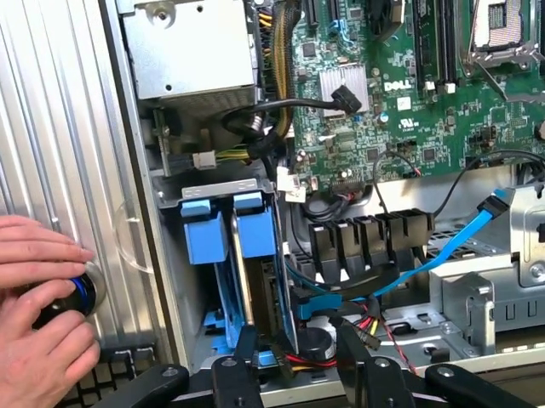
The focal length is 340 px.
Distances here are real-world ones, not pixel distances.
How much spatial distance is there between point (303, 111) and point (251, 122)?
0.05 m

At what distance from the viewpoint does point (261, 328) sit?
22.1 centimetres

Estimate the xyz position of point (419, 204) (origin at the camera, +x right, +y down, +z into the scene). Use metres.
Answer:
(0.162, -0.004, 0.367)

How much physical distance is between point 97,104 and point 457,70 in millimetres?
366

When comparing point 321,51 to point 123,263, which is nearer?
point 321,51

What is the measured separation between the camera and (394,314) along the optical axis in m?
0.28

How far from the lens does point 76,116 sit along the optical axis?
34.4cm

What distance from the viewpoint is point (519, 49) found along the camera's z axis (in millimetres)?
325

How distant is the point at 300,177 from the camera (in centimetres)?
34.1

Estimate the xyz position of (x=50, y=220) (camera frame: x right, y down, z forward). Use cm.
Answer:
(-23.9, 1.4, 35.9)

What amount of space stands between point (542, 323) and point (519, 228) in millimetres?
90

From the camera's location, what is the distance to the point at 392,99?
33.3 cm

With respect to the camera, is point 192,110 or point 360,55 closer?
point 192,110

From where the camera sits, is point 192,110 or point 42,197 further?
point 42,197

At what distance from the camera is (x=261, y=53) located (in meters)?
0.29

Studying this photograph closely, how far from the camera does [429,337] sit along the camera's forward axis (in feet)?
0.85

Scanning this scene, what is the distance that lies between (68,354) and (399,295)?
29.3cm

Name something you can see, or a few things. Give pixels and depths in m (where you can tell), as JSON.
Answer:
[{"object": "drive cage", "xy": [212, 189], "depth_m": 0.198}, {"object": "disk", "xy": [261, 227], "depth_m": 0.205}, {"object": "ribbed grey panel", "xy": [60, 127], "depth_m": 0.345}, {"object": "light blue cable", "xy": [467, 232]}, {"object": "green motherboard", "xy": [400, 94], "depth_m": 0.332}, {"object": "grey power supply box", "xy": [187, 51], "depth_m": 0.177}]
